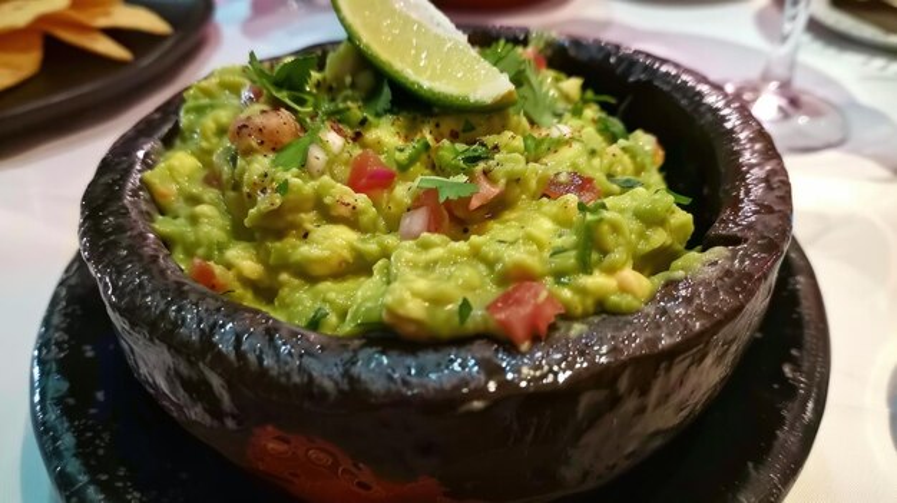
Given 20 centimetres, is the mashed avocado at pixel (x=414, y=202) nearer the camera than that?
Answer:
no
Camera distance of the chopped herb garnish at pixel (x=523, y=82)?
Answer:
approx. 40.0 centimetres
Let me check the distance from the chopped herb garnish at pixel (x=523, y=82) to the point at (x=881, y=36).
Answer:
approx. 23.9 centimetres
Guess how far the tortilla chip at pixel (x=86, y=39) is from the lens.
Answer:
approx. 53.5 centimetres
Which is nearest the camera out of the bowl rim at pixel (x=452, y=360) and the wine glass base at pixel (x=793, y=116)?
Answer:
the bowl rim
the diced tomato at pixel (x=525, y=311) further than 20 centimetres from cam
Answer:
yes
